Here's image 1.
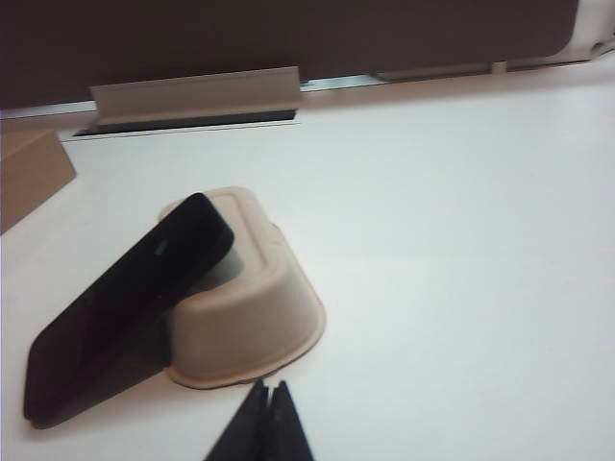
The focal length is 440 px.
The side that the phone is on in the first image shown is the left.
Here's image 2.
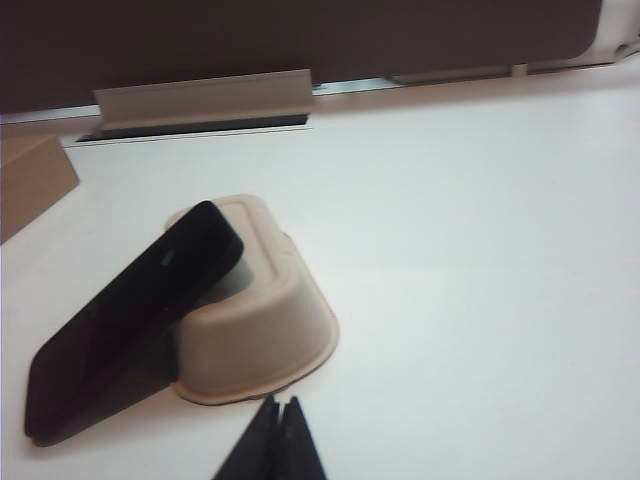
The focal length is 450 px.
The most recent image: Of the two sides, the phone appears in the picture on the left.
